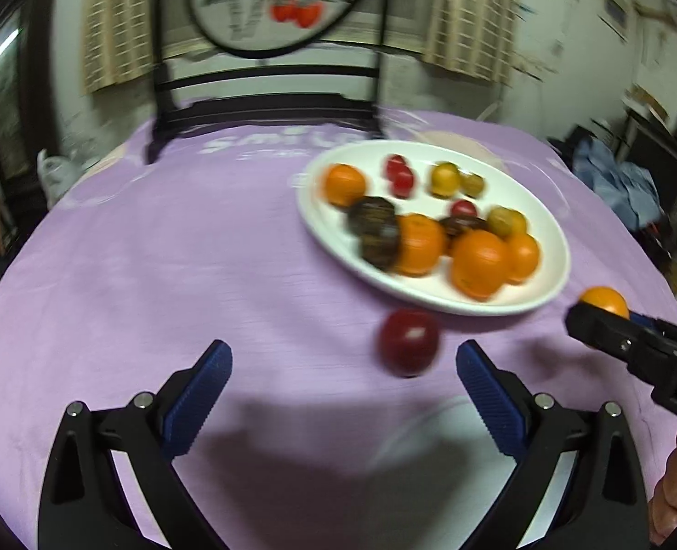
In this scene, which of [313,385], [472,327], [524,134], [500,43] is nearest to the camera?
[313,385]

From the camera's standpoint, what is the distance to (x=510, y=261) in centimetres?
16.7

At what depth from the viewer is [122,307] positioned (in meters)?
0.162

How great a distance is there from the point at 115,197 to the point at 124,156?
0.454 feet

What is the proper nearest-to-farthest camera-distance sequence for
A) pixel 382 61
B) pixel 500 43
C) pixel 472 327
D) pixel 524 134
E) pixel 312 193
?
pixel 472 327 < pixel 312 193 < pixel 382 61 < pixel 524 134 < pixel 500 43

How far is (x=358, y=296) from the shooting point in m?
0.192

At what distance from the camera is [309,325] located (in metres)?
0.174

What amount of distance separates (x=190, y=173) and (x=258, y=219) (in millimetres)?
133

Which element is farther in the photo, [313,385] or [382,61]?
[382,61]

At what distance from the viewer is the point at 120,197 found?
0.248 meters

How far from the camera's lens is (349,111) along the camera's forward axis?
0.376 metres

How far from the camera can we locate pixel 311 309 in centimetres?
18.2

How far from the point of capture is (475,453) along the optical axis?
12.2 cm

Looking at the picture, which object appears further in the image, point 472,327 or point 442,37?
point 442,37

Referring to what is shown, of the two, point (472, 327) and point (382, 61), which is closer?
point (472, 327)

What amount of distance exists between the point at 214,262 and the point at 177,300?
4.3 cm

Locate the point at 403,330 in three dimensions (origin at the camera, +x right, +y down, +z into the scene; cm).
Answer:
(3.3, 2.8, 14.0)

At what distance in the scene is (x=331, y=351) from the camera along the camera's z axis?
0.163m

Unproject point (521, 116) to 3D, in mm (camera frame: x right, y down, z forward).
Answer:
(800, -684, 896)

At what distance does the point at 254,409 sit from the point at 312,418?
31mm

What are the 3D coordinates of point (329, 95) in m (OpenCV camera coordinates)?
(-0.014, -0.268, 0.362)

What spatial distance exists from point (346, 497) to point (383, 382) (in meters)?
0.069

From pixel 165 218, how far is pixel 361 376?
224 mm
